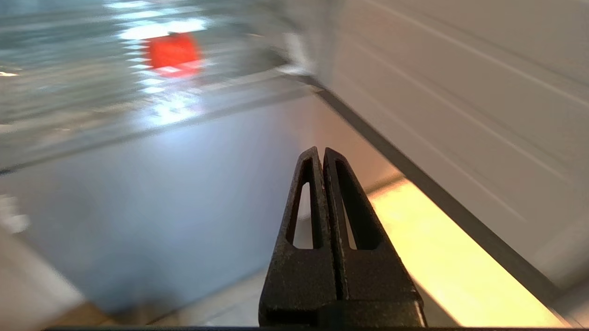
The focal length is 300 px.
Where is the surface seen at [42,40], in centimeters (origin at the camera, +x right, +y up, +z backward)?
(-40.4, 20.1, -49.0)

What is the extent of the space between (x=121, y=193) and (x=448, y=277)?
3.849ft

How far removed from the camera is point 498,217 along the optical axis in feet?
0.954

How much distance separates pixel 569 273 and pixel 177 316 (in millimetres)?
1089

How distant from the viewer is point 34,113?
0.468 meters

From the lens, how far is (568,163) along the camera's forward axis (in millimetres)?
223

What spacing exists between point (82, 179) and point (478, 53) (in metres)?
0.631

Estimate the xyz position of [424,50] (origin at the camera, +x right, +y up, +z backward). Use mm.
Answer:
(131, 116, -306)

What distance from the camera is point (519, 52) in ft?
0.751

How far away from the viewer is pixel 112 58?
517mm

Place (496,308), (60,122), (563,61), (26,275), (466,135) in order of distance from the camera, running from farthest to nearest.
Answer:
(496,308) > (26,275) > (60,122) > (466,135) > (563,61)

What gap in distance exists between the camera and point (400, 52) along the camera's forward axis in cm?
33.7

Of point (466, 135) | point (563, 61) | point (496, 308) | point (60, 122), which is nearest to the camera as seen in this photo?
point (563, 61)

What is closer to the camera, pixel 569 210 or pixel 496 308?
pixel 569 210

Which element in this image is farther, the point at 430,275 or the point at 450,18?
the point at 430,275

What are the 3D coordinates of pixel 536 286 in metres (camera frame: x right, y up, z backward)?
(0.224, -0.112, -0.278)

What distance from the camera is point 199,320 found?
1.020 m

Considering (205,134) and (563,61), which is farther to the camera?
(205,134)

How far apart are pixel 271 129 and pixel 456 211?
0.455 meters

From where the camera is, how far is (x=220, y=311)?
3.443 feet

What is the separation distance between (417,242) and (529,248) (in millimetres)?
1087

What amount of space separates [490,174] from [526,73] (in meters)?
0.097

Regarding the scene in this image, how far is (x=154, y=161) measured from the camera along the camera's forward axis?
60.4cm
